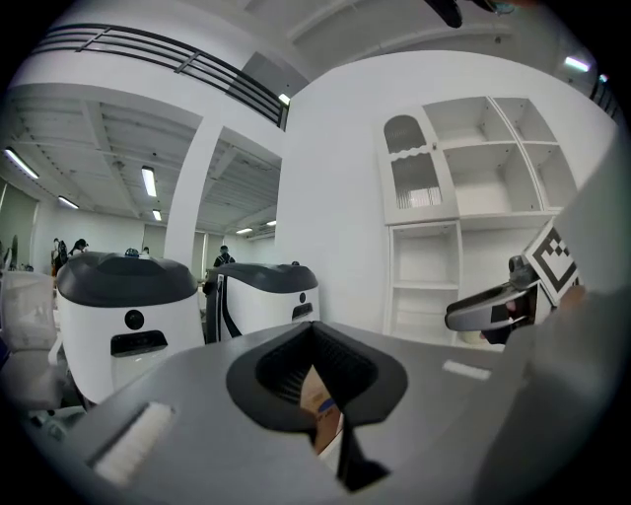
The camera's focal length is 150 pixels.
1. Is the point at (x=315, y=214) or is the point at (x=287, y=233) the farther one from the camera?
The point at (x=287, y=233)
2. Is the point at (x=265, y=236) or is the point at (x=254, y=152) the farther one from the camera?
The point at (x=265, y=236)
3. Is the point at (x=343, y=367) or is the point at (x=287, y=156) the farther one from the camera?
The point at (x=287, y=156)
4. How far would I have to move to get from the point at (x=343, y=367) to the point at (x=265, y=236) in a straight line? Measure in cm.
562 cm
5. Determine the distance from the point at (x=254, y=152) to the point at (x=437, y=230). Measure in cm.
187 cm
6. Estimate the camera's range to the point at (x=437, y=230). Measure in cm.
54 cm
7. If you stretched a string from the point at (x=315, y=214) straight to the point at (x=287, y=233), how long would it be? Measure in cm.
36 cm
